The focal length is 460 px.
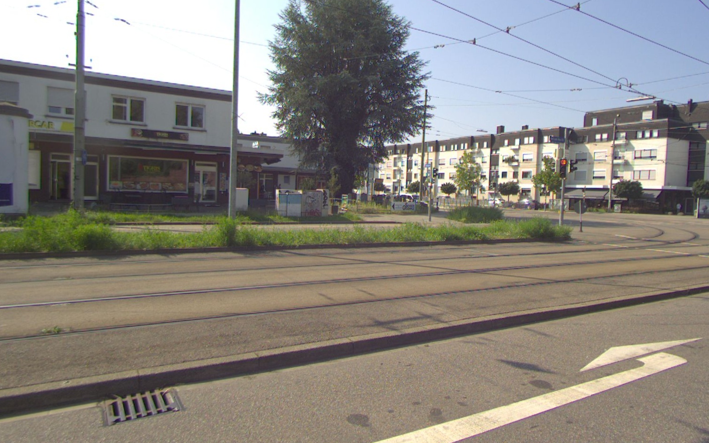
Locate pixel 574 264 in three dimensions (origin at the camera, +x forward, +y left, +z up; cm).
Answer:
(1066, -499, -94)

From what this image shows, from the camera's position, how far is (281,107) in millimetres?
40831

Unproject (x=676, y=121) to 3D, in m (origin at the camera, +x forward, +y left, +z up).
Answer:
(65.10, -45.00, 13.54)

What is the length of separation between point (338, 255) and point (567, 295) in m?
5.07

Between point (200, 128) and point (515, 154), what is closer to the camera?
point (200, 128)

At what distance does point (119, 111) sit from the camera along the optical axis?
3084 centimetres

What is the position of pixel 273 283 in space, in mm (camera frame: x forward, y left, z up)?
(7329, 1276, -939)

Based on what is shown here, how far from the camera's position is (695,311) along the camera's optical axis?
6.75m

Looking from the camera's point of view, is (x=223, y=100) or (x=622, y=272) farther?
(x=223, y=100)

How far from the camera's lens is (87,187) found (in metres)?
26.9

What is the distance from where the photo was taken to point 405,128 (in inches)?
1571

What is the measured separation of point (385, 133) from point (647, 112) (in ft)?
162

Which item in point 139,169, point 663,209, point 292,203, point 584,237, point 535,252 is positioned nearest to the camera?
point 535,252

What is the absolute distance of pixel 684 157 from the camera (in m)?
66.4

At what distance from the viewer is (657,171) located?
64.0 metres

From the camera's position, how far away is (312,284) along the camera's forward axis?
7390 mm

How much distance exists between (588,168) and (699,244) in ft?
200

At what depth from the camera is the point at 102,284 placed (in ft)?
22.0

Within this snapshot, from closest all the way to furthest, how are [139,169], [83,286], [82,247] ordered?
1. [83,286]
2. [82,247]
3. [139,169]

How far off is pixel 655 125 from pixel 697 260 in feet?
208

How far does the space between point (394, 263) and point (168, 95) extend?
840 inches

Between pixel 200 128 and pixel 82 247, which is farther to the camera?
pixel 200 128

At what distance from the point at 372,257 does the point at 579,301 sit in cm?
473
